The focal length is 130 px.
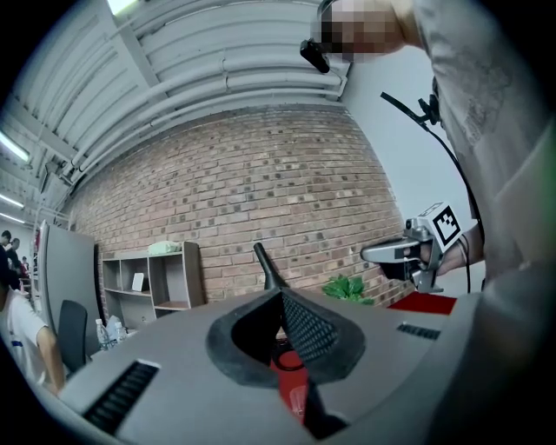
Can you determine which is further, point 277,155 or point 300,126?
point 300,126

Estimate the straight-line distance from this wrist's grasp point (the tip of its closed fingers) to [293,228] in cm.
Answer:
63.1

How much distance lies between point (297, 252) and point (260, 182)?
18.82 inches

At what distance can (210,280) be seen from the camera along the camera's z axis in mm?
656

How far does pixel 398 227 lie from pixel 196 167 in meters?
1.537

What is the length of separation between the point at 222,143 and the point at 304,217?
832 mm

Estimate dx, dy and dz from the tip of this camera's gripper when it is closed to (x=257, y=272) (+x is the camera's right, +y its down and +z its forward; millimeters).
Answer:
(-121, 217, 565)

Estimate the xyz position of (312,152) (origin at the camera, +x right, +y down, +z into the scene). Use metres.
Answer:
(0.245, -0.510, 0.873)

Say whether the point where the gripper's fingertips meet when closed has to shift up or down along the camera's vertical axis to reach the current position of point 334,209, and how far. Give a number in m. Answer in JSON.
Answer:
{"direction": "up", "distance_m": 0.131}

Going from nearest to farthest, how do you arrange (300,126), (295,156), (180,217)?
(180,217) → (295,156) → (300,126)

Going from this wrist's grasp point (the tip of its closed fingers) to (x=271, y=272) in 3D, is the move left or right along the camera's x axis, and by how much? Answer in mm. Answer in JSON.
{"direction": "left", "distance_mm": 37}

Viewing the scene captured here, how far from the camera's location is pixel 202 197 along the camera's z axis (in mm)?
768

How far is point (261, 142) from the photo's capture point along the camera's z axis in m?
0.883

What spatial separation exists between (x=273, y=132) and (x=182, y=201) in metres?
0.846

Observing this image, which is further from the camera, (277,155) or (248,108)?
(248,108)

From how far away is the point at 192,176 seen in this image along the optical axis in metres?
0.808

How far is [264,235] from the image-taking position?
72.3 centimetres

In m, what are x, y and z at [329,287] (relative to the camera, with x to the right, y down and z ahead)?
(0.244, 0.311, 0.567)

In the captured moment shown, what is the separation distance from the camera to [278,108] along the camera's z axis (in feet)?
3.323

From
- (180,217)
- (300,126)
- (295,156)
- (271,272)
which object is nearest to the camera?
(271,272)

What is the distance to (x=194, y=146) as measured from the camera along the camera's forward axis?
0.879m

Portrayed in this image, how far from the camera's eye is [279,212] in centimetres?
75.6

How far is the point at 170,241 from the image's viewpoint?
697 mm

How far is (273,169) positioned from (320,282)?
2.473 ft

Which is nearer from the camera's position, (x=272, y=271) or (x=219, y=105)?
(x=272, y=271)

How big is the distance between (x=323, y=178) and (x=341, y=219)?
294 mm

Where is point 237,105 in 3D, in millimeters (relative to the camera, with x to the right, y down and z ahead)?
(-406, -1158, 1011)
